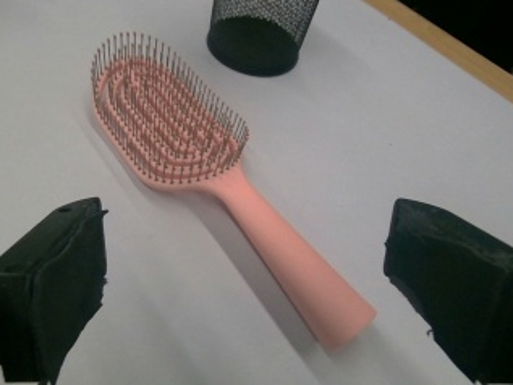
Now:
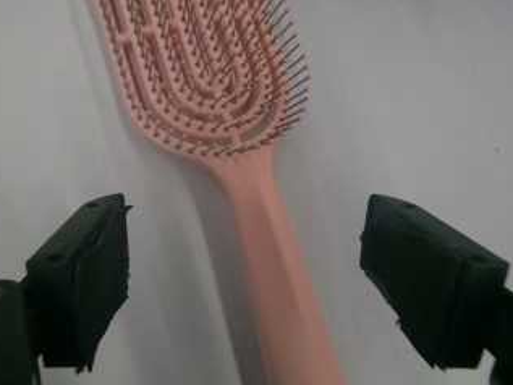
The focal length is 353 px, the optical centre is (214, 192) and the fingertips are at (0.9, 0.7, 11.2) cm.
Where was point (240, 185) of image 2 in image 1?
[230, 190]
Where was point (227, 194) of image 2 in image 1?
[223, 203]
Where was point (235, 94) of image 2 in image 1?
[204, 147]
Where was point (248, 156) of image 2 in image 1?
[226, 173]
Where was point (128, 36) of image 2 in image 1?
[129, 139]
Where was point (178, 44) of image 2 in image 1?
[161, 133]
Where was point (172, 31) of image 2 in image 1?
[155, 129]
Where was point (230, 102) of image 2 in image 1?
[204, 152]
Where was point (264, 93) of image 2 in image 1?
[221, 141]
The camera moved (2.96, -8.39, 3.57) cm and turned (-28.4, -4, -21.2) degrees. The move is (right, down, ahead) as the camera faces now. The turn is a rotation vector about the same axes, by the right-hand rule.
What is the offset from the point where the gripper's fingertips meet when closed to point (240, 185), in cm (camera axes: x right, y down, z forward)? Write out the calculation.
Same point in image 1: (230, 190)
Lens distortion: small
Without the rotation = (230, 190) rotated by (28.4, 4, 21.2) degrees = (294, 15)
Shift in y = 15 − 185 = -170 px
Pixels from centre = 15 − 192 = -177 px
Depth = (focal length × move down − pixels from centre × move ahead) ÷ shift = (353 × (-8.39) − (-177) × 3.57) ÷ (-170) = (-2961.67 − (-631.89)) ÷ (-170) = -2329.78 ÷ (-170) = 13.7 cm
Right of the camera = (x − centre x) × depth ÷ focal length = (240 − 214) × 13.7 ÷ 353 = 1.0 cm
Down from the camera = (y − centre y) × depth ÷ focal length = (185 − 192) × 13.7 ÷ 353 = -0.3 cm
From the fingertips = (right, down, depth) − fingertips = (1.0, -0.3, 13.7) − (0.9, 0.7, 11.2) = (0.1, -1.0, 2.5) cm
Between the fingers? no
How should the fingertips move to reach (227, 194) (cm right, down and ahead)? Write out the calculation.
Same point in image 1: (223, 203)
Lens distortion: small
Without the rotation = (223, 203) rotated by (28.4, 4, 21.2) degrees = (280, 27)
Shift in y = 27 − 194 = -167 px
Pixels from centre = 27 − 192 = -165 px
Depth = (focal length × move down − pixels from centre × move ahead) ÷ shift = (353 × (-8.39) − (-165) × 3.57) ÷ (-167) = (-2961.67 − (-589.05)) ÷ (-167) = -2372.62 ÷ (-167) = 14.2 cm
Right of the camera = (x − centre x) × depth ÷ focal length = (227 − 214) × 14.2 ÷ 353 = 0.5 cm
Down from the camera = (y − centre y) × depth ÷ focal length = (194 − 192) × 14.2 ÷ 353 = 0.1 cm
From the fingertips = (right, down, depth) − fingertips = (0.5, 0.1, 14.2) − (0.9, 0.7, 11.2) = (-0.4, -0.6, 3.0) cm
Between the fingers? no
